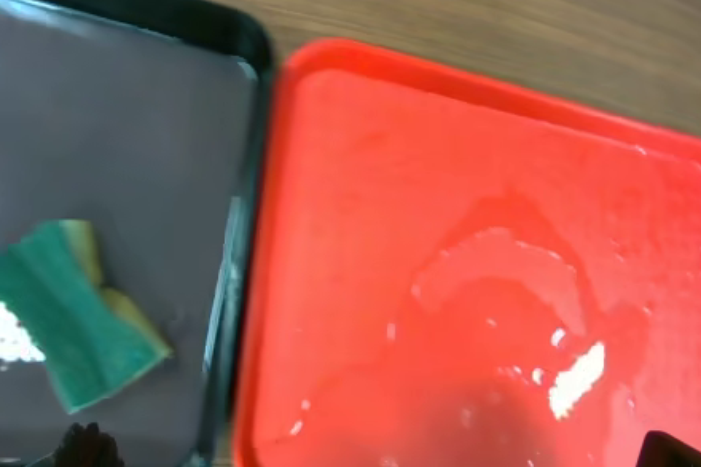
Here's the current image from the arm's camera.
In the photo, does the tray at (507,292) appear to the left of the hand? no
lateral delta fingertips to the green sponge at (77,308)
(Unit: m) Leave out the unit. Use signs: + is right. -0.151
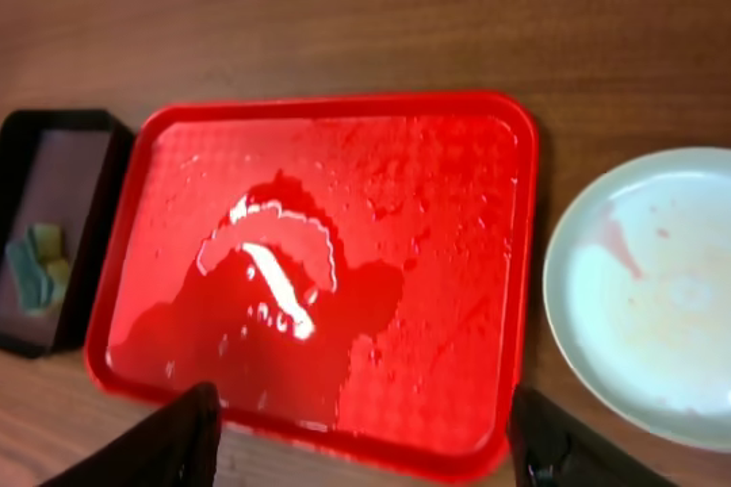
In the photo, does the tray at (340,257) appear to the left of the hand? yes
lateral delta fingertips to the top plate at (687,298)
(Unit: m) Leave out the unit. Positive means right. +0.211
